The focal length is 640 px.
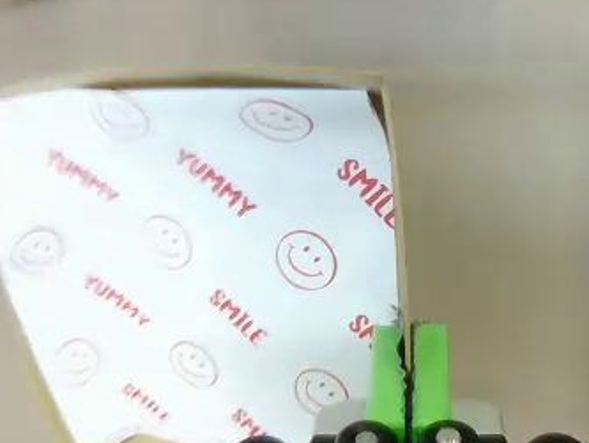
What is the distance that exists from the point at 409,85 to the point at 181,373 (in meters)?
0.146

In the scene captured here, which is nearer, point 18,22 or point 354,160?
point 354,160

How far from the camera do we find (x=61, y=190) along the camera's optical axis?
0.576 ft

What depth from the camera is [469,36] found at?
0.799 feet

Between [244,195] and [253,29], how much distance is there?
135 millimetres

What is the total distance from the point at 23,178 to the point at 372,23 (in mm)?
151

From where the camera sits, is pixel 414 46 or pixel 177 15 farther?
pixel 177 15

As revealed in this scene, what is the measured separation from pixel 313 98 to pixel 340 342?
0.207 ft

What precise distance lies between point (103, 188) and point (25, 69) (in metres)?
0.176

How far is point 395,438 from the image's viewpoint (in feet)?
0.339

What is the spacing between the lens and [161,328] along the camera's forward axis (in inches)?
7.13

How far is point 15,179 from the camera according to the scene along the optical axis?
181mm

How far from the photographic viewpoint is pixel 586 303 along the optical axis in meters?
0.253

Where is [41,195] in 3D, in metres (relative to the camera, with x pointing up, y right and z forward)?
(0.007, -0.075, 0.179)

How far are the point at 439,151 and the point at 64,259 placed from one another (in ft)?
0.502

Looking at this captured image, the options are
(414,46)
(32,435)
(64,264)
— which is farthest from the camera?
(32,435)

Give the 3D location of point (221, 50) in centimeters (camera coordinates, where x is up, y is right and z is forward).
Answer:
(7.4, -3.3, 27.4)

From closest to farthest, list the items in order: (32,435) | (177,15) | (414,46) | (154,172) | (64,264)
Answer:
(154,172)
(64,264)
(414,46)
(177,15)
(32,435)

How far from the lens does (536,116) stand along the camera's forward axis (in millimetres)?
243

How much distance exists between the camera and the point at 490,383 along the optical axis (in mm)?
272

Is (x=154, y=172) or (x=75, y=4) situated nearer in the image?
(x=154, y=172)

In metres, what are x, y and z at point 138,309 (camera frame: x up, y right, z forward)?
(-0.025, -0.045, 0.181)

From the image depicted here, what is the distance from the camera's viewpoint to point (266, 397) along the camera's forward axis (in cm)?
17.8
